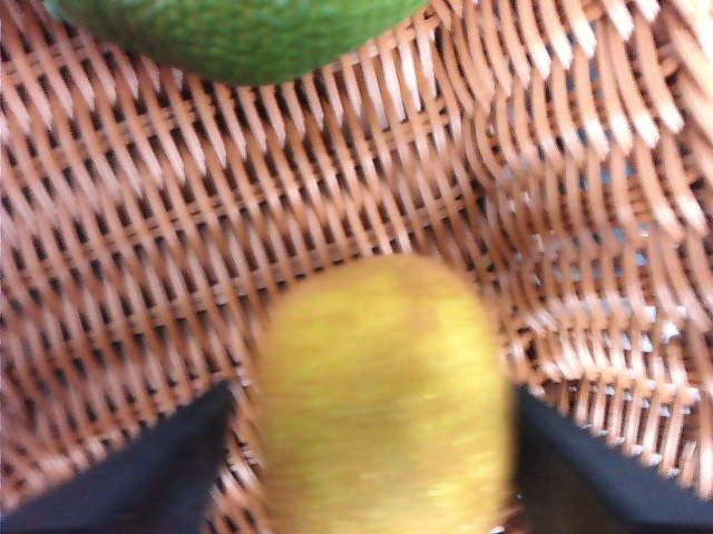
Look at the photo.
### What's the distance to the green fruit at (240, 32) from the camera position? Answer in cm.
9.0

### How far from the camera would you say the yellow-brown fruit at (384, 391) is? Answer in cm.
9.1

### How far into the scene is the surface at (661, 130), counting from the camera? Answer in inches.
3.7

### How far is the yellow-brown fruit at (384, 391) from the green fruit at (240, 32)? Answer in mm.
69

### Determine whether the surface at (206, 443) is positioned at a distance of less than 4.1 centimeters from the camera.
Nope

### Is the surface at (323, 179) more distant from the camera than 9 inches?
Nope

